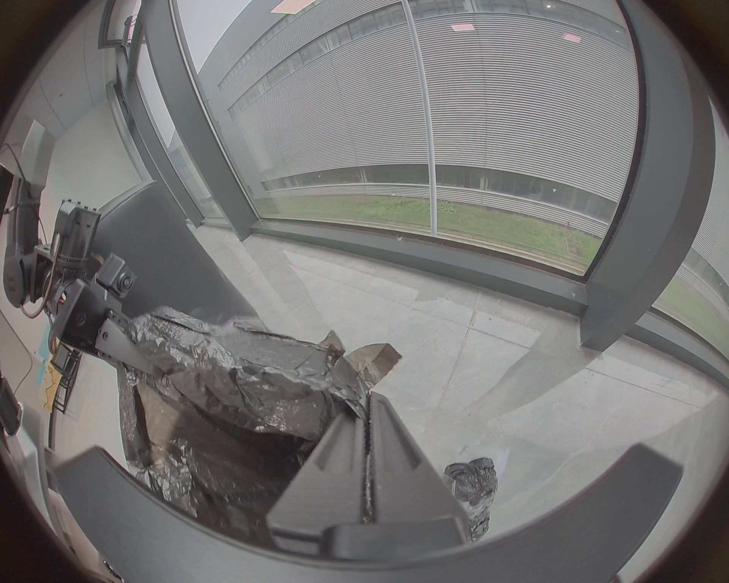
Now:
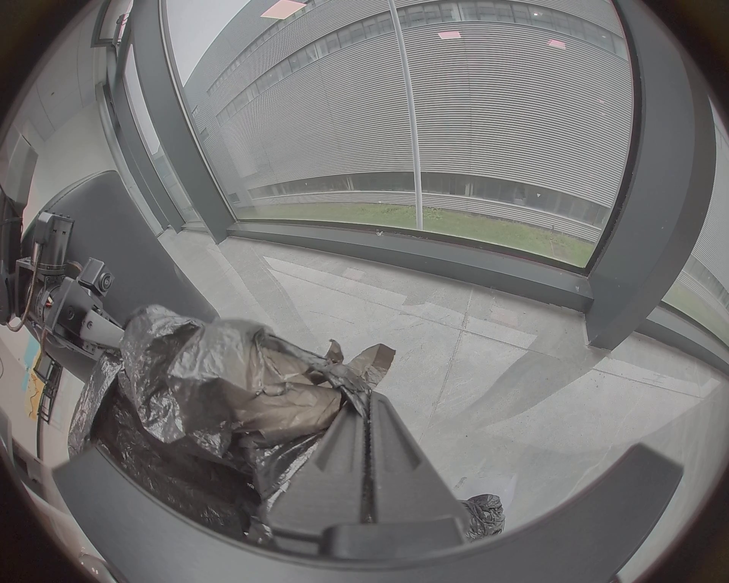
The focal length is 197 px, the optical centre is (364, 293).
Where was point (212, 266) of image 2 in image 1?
[235, 262]
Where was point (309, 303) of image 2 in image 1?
[333, 300]
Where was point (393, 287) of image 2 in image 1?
[409, 287]
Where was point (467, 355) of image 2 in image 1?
[472, 350]
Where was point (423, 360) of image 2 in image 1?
[434, 353]
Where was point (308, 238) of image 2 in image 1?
[330, 239]
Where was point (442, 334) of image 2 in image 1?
[451, 331]
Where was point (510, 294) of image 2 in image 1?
[514, 297]
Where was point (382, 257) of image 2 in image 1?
[399, 260]
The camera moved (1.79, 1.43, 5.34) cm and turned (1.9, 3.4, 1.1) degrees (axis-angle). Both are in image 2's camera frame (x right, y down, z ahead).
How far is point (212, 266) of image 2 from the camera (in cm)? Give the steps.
Match in image 1: (235, 262)
Lens distortion: too large to triangulate
Estimated depth ~ 72.8 cm
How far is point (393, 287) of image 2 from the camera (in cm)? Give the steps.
Match in image 1: (409, 287)
Lens distortion: small
With the camera's turn undone = (409, 287) rotated by (-1.9, -3.4, -1.1) degrees = (397, 293)
Disparity in y = 293 - 287 = 6 px, too small to triangulate
Estimated depth ~ 43.1 cm
